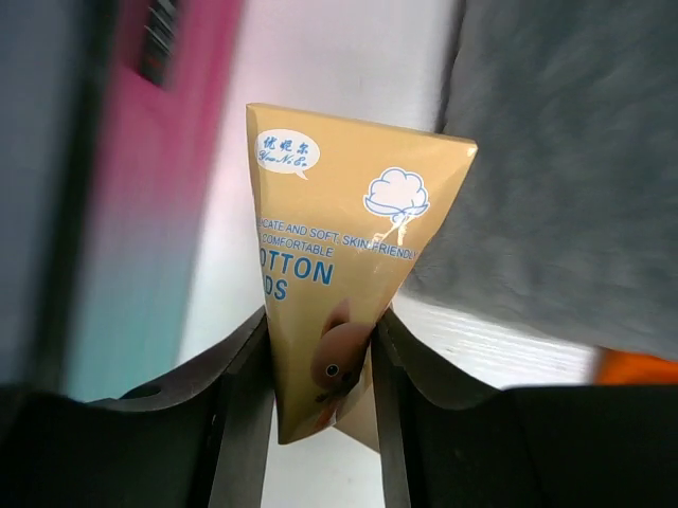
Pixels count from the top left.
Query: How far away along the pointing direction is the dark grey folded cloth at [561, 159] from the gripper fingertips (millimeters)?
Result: 71mm
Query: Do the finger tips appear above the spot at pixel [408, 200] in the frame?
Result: No
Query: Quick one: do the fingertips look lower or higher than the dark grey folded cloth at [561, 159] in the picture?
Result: Lower
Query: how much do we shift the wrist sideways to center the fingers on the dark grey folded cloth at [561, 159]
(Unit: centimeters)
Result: Right 10.4cm
